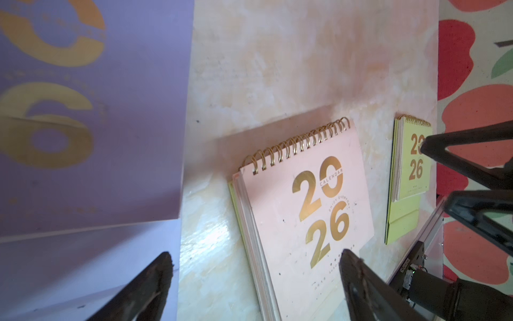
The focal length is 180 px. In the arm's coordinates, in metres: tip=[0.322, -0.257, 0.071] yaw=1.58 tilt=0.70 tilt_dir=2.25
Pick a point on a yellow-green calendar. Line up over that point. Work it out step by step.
Yellow-green calendar: pixel (234, 198)
Going straight down, the gripper lands at: (214, 221)
Offset right in the image ≈ 0.015 m
Offset up in the image ≈ 0.016 m
Image right, in the arm's axes = (cos(yaw), sin(yaw)) = (cos(1.58), sin(1.58)) = (-0.009, 1.000)
Image up, in the arm's axes = (-sin(yaw), cos(yaw)) = (-1.000, -0.009)
Move = offset right · image right + offset up · image up = 0.015 · (-0.009, 1.000) + 0.016 · (-1.000, -0.009) = (-0.016, 0.015) m
Target = tip + move = (0.322, -0.257) + (-0.016, 0.015) = (0.306, -0.242) m
Distance to move = √((-0.016)² + 0.015²) = 0.022 m
Already lined up (within 0.02 m)? 0.022 ≥ 0.02, so no
